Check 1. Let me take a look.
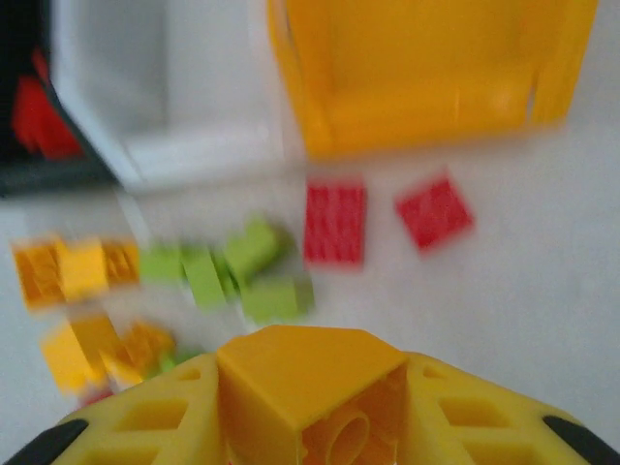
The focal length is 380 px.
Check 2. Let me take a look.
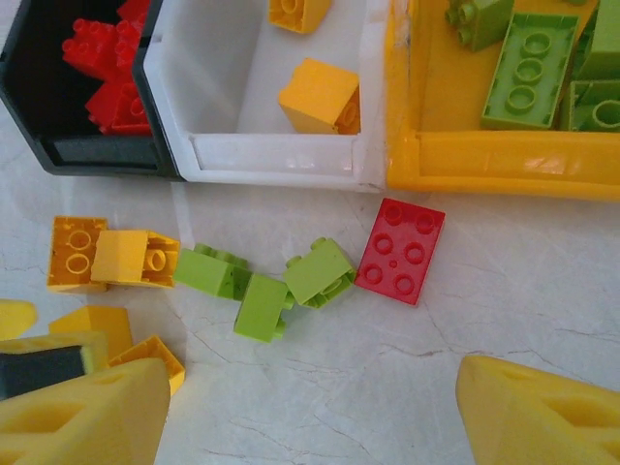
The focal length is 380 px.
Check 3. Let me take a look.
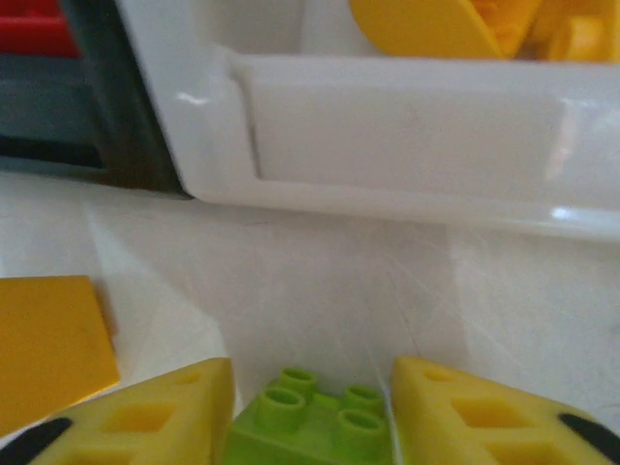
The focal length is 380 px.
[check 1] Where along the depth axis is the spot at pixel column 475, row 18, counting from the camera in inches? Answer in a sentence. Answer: Its depth is about 8.1 in.
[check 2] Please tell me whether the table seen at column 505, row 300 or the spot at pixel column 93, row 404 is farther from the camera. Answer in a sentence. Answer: The farther one is the table seen at column 505, row 300.
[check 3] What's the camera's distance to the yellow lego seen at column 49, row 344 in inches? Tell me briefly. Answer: Depth: 3.6 in.
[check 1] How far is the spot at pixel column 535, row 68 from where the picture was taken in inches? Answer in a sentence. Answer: I'd estimate 6.2 in.
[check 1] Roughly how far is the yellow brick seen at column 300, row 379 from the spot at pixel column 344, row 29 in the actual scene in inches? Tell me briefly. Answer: Around 8.5 in.
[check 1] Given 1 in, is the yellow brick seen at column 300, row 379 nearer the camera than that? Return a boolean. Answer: False
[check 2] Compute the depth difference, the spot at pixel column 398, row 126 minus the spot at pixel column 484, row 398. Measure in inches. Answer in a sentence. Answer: The spot at pixel column 398, row 126 is farther by 3.3 in.
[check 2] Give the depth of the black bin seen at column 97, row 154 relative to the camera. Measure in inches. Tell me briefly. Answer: Around 9.7 in.
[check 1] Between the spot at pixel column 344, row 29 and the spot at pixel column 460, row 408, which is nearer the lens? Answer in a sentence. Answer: The spot at pixel column 460, row 408 is closer.
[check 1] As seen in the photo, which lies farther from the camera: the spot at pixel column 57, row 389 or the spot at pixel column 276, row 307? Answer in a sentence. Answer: I think the spot at pixel column 57, row 389.
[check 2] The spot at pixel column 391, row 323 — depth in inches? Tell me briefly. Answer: Close to 7.8 in.
